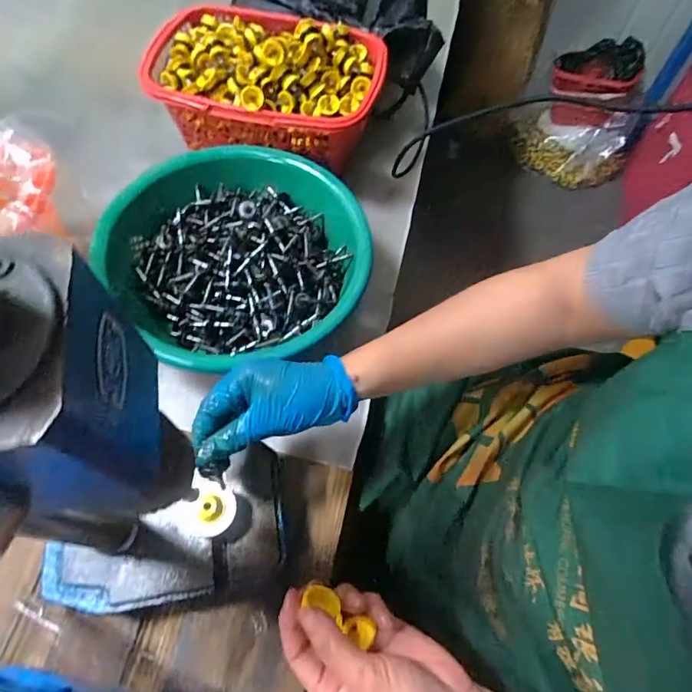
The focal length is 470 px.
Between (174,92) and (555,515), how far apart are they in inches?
22.36

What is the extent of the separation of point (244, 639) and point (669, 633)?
1.054 feet

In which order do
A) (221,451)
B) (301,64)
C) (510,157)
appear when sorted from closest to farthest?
(221,451) → (301,64) → (510,157)

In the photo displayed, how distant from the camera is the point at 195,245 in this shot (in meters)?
0.528

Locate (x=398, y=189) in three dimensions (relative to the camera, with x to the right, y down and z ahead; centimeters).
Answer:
(7.3, -21.6, 65.6)

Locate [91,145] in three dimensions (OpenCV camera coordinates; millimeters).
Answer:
(-333, -263, 623)

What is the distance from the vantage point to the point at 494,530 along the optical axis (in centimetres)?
38.9

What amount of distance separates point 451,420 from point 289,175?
325 mm

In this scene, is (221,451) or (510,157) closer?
(221,451)

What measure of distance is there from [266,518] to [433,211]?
1.349 meters

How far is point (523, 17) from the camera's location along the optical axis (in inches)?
48.42

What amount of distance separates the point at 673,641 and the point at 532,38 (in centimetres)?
155.4

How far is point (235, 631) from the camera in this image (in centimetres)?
41.0

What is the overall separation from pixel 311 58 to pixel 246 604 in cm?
58.0

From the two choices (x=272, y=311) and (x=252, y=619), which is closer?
(x=252, y=619)

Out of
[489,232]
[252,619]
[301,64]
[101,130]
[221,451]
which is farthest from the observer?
[489,232]

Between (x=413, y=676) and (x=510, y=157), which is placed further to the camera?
(x=510, y=157)

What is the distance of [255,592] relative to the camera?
42.3 cm

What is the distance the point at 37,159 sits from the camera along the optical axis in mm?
462

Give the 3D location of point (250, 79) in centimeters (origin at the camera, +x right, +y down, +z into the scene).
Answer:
(-10.7, -29.8, 53.0)

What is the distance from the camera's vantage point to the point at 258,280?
19.83 inches

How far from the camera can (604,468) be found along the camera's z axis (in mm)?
277

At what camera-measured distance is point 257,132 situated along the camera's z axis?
558 millimetres
